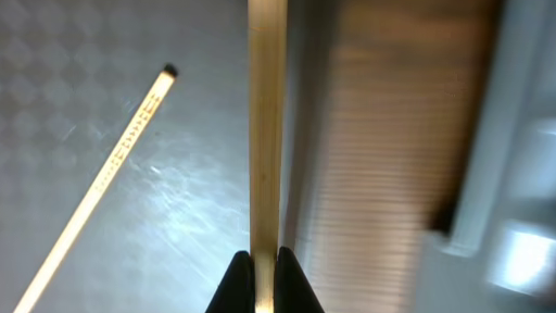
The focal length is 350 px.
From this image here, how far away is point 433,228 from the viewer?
206 mm

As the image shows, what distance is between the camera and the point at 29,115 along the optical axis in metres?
0.17

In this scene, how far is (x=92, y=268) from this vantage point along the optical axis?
0.20 meters

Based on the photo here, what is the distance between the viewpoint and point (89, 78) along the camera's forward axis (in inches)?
6.67

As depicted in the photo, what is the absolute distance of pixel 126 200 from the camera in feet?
0.62

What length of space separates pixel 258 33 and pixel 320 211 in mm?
143

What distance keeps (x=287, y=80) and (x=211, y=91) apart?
0.04 m

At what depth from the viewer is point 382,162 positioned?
19.3 centimetres

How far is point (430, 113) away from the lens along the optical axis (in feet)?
0.61

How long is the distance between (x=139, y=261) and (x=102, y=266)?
0.02m

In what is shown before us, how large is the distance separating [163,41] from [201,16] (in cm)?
2.2

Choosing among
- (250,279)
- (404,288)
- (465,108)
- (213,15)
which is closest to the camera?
(250,279)

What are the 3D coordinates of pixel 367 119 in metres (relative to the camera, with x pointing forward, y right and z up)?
(0.186, 0.046, 0.020)

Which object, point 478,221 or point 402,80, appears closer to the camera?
point 402,80

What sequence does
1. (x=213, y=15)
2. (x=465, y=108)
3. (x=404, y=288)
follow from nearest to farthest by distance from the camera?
(x=213, y=15) → (x=465, y=108) → (x=404, y=288)

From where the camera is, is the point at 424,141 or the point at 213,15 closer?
the point at 213,15

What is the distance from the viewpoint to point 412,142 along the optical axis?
19.0 centimetres

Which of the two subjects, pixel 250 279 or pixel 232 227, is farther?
pixel 232 227

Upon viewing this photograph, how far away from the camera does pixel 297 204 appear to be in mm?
196

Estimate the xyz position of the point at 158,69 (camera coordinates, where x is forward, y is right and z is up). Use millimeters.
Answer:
(170, -59, 43)

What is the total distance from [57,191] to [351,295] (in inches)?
7.13

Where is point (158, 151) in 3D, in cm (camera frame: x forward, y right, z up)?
(18.3, -6.3, 0.3)

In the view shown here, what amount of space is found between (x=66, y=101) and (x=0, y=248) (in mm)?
101
